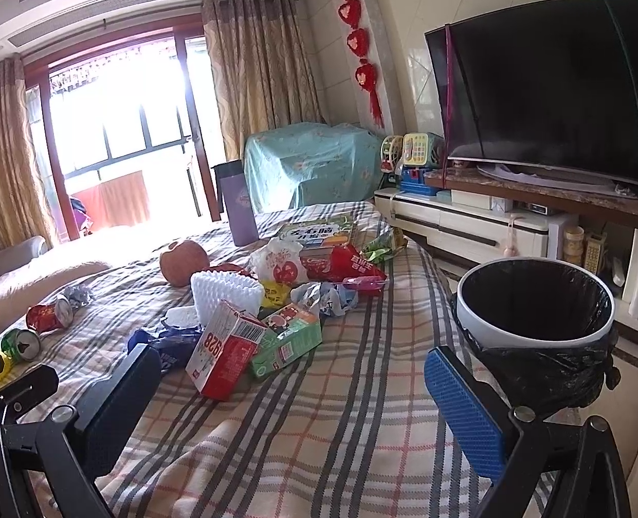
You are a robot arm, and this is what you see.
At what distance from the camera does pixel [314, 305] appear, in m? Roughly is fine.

I'd say 0.34 m.

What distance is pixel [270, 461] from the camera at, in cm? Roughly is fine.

Roughly 20 cm.

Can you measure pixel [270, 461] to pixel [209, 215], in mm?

That's roughly 2826 mm.

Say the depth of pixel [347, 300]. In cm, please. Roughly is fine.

Approximately 37 cm.

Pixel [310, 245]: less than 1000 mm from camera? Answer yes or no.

yes

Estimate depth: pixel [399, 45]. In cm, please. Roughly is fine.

Estimated at 174 cm.

